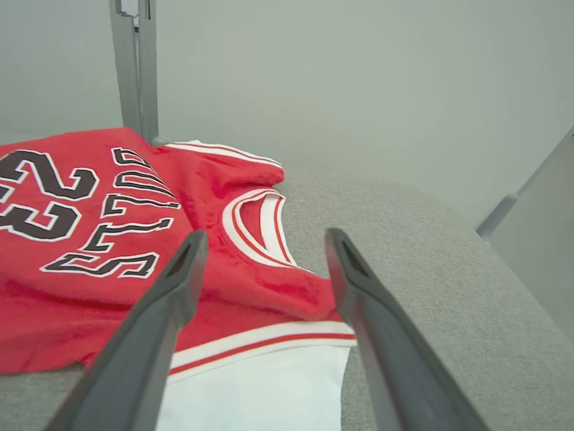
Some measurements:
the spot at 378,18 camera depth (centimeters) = 54.9
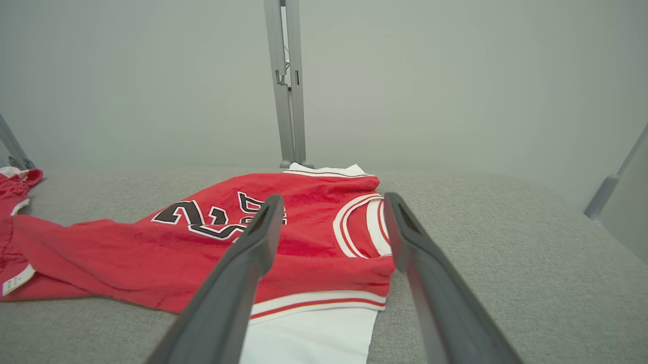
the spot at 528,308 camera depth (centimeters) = 22.9
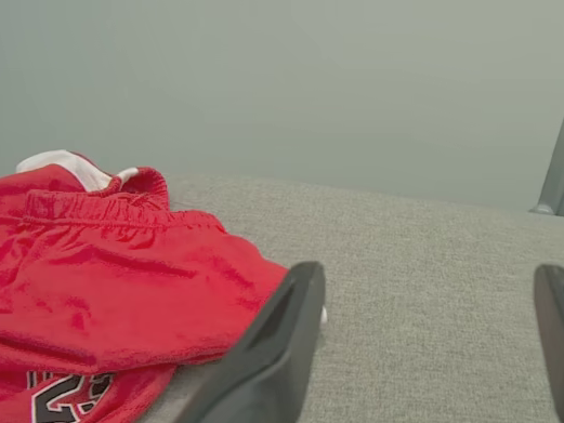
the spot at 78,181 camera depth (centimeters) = 38.0
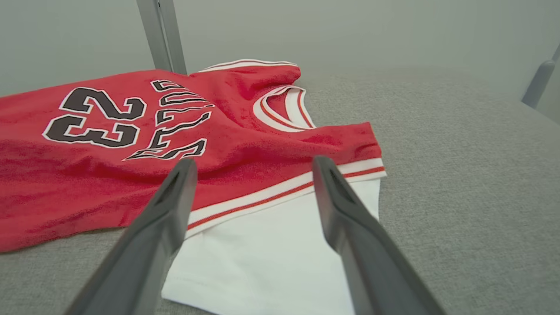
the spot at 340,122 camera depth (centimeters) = 32.1
